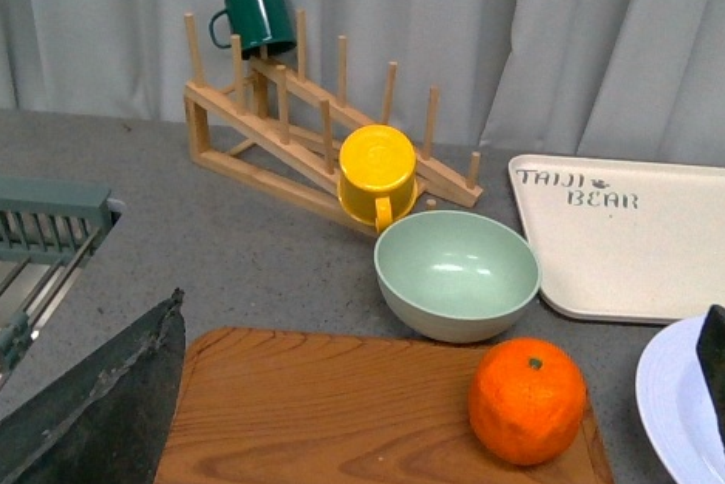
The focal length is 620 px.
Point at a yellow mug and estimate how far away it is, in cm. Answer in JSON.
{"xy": [377, 189], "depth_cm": 52.9}
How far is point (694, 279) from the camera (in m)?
0.595
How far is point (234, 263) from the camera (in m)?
0.577
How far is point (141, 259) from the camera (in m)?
0.575
